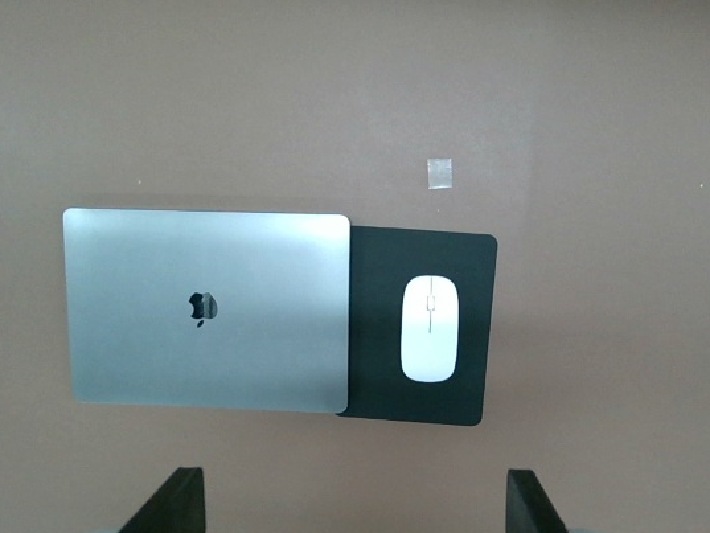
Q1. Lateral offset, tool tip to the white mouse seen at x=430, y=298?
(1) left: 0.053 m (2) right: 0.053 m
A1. 2

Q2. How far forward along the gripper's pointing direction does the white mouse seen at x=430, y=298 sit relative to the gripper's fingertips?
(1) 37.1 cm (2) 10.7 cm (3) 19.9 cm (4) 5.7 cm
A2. 1

